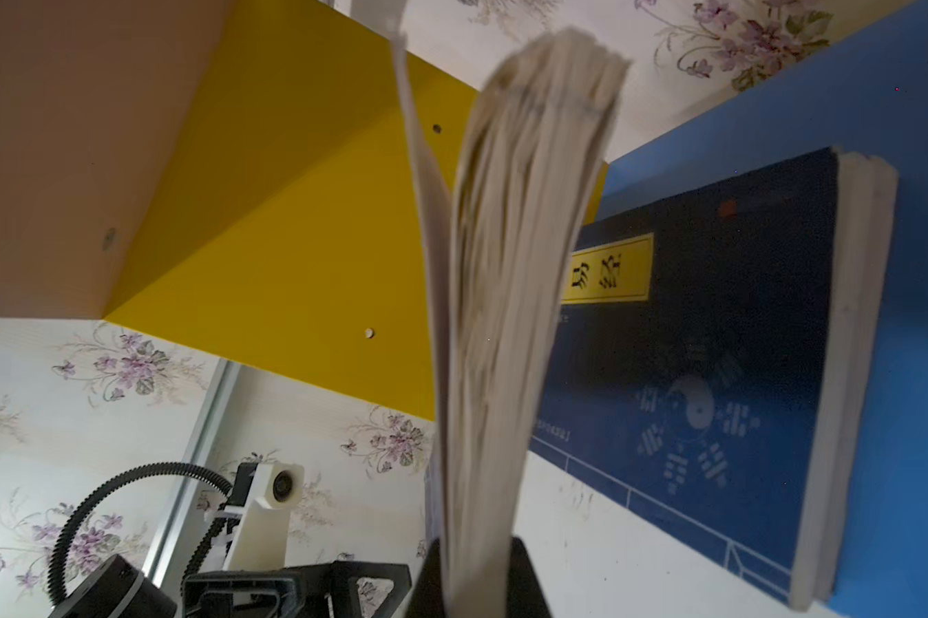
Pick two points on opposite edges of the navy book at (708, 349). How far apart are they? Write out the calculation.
Real size ≈ 12.8 cm
Edge pixels: (678, 539), (736, 176)
Apparent size = √((736 − 678)² + (539 − 176)²) = 368 px
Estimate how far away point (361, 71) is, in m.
0.282
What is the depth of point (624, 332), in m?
0.225
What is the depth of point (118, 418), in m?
0.636
